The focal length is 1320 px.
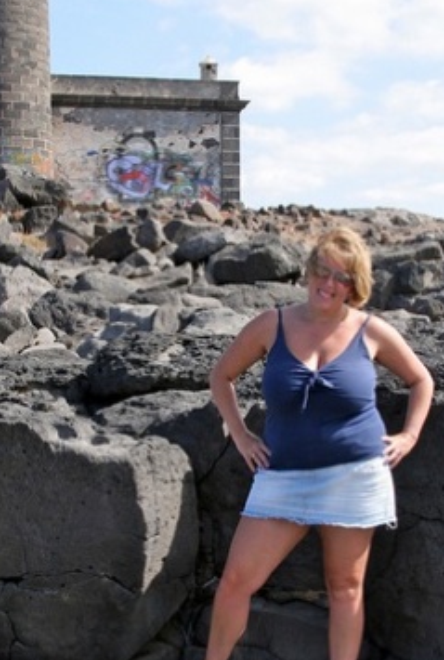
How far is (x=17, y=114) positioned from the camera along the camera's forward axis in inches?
1116

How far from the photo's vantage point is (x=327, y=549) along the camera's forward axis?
3.83 metres

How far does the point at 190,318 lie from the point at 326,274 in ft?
19.9

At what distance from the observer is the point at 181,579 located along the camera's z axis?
169 inches

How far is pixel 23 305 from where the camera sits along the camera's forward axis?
43.3 ft

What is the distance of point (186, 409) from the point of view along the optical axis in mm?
4600

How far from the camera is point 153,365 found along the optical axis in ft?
16.9

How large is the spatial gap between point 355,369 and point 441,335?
1.85 metres

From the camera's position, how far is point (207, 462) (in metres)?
4.43

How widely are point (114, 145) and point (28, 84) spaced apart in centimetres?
294

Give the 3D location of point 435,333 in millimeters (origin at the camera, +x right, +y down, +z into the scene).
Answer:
(935, 16, 5753)

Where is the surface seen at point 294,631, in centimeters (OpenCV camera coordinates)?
(23, 96, 420)

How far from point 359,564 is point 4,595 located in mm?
1165

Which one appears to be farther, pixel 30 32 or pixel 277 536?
pixel 30 32

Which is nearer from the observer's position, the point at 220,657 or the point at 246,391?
the point at 220,657

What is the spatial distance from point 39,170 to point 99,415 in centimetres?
2431

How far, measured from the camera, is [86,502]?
13.5 ft

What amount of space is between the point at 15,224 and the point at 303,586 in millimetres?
17651

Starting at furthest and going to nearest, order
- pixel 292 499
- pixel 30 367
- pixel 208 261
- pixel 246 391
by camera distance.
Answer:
pixel 208 261 > pixel 30 367 > pixel 246 391 > pixel 292 499

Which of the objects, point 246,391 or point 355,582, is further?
point 246,391

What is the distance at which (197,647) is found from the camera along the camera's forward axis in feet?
14.1

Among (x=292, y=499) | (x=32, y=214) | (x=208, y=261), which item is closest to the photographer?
(x=292, y=499)

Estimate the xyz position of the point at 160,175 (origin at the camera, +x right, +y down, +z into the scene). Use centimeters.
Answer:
(-142, -358, 3073)
